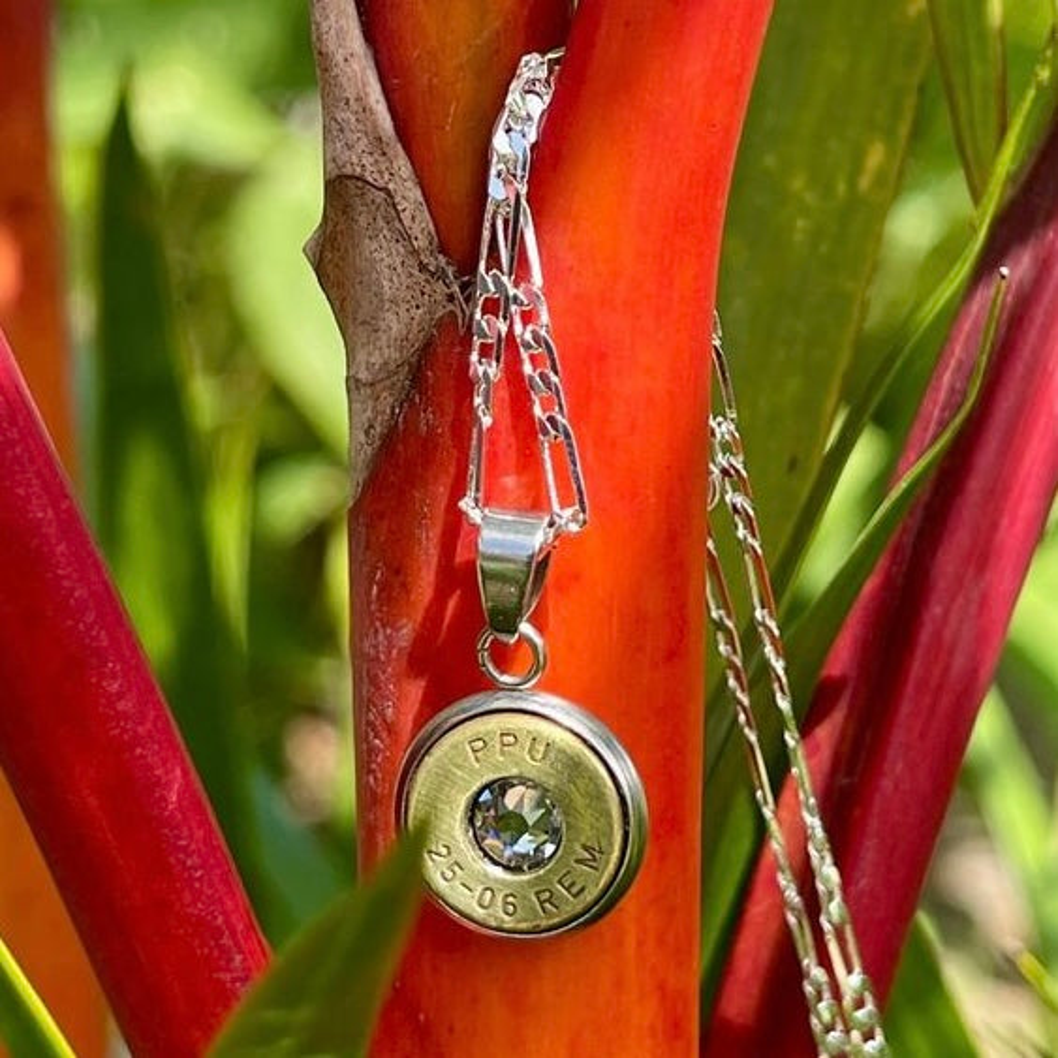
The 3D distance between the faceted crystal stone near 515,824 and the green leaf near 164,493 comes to 8 centimetres.
